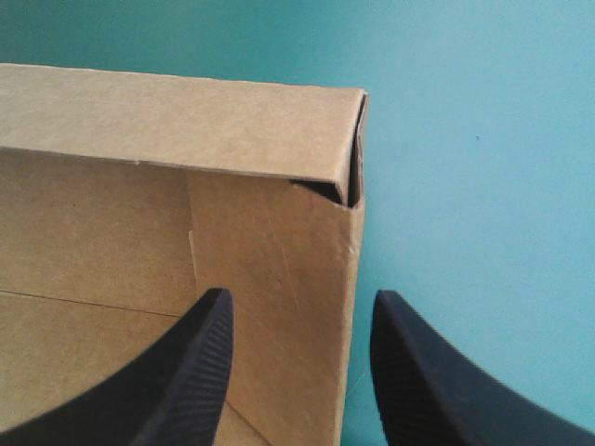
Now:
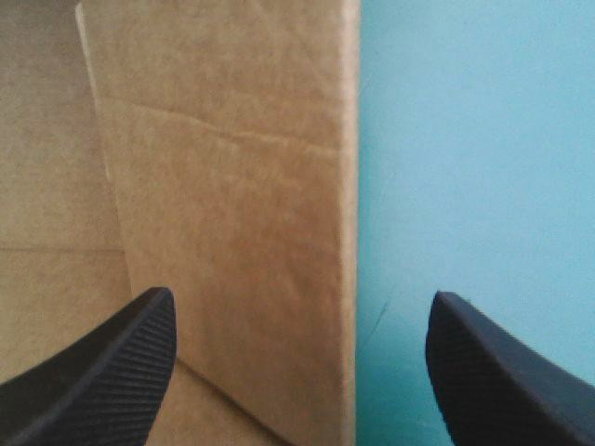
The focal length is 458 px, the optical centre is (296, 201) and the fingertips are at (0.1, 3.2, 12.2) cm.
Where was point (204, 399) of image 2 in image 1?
[248, 438]
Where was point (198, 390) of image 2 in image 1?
[245, 432]
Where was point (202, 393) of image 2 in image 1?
[247, 434]
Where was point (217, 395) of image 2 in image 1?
[256, 436]
